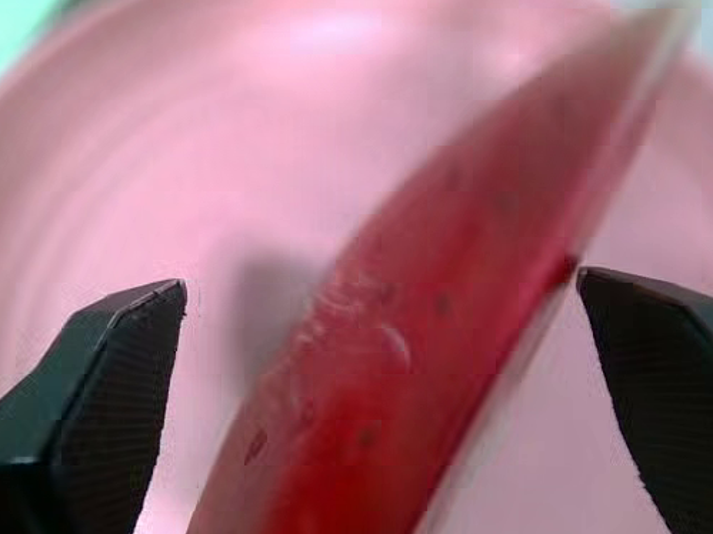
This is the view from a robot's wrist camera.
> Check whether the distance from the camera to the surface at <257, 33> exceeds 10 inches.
No.
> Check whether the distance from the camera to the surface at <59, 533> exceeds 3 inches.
No.
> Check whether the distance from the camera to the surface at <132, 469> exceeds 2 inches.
Yes.
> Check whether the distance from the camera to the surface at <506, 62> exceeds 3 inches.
Yes.
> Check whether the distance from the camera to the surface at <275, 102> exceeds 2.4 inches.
Yes.
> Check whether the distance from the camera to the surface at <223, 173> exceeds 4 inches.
Yes.
